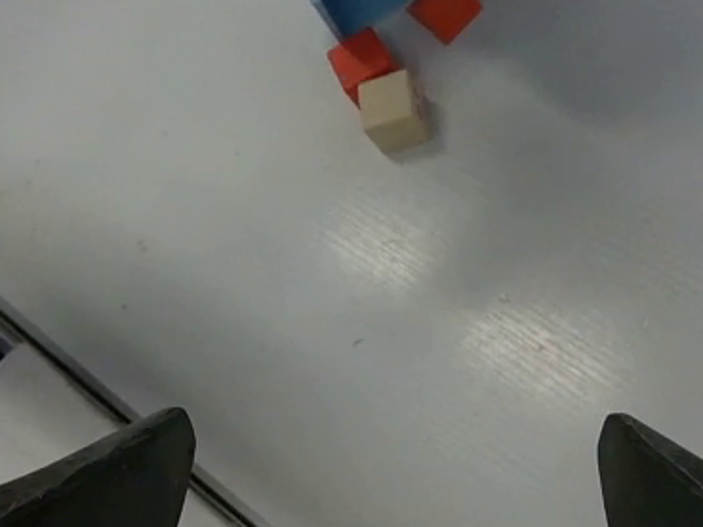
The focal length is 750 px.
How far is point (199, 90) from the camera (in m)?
0.48
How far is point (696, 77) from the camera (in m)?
0.38
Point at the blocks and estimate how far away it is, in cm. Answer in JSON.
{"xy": [395, 111], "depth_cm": 39.3}
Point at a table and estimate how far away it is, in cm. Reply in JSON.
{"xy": [652, 225], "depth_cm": 36.8}
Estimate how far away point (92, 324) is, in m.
0.47
